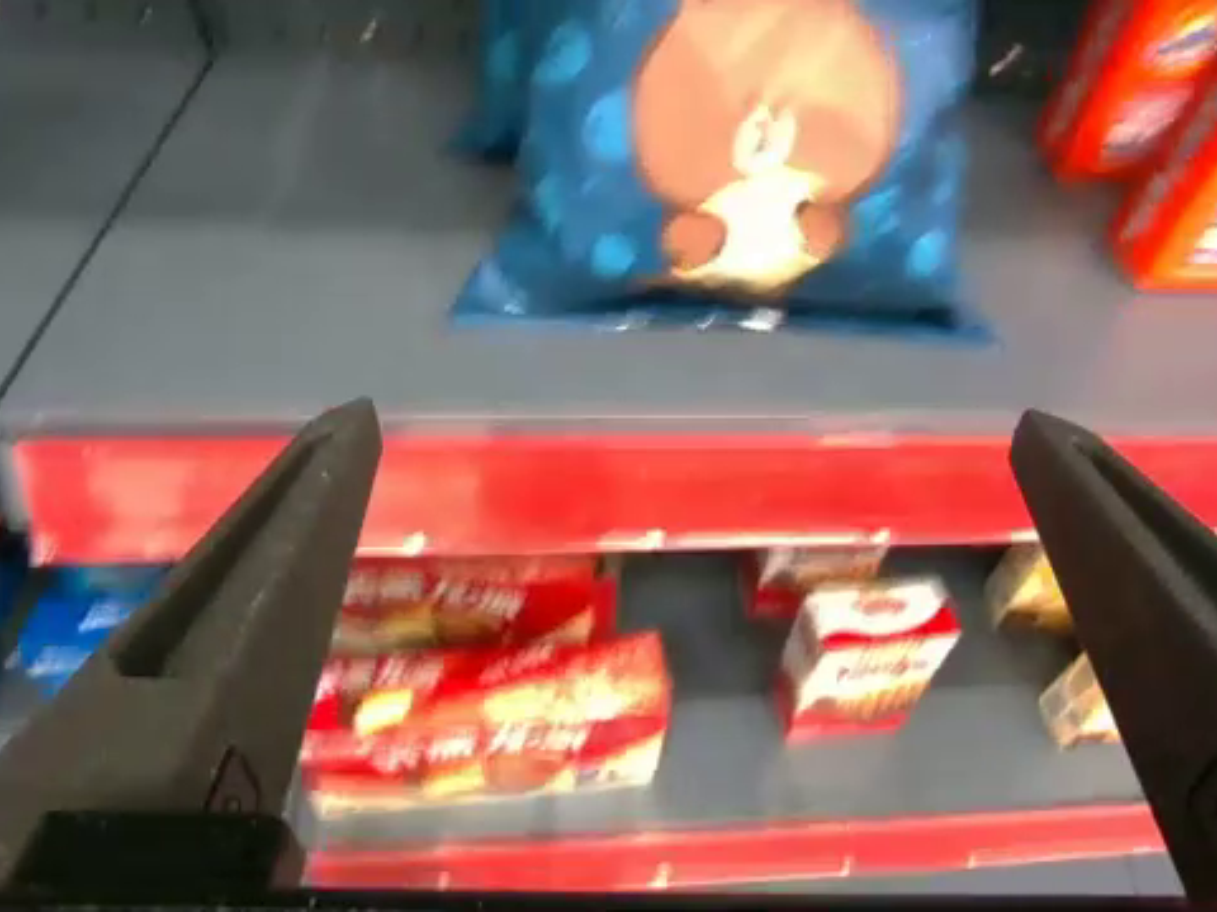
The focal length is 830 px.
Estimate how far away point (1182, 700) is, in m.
0.084
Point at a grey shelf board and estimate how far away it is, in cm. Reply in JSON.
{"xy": [254, 307], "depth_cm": 31.2}
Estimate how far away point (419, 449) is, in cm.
26.9
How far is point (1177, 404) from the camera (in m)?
0.310
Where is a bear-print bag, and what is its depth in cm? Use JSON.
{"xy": [744, 155], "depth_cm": 26.5}
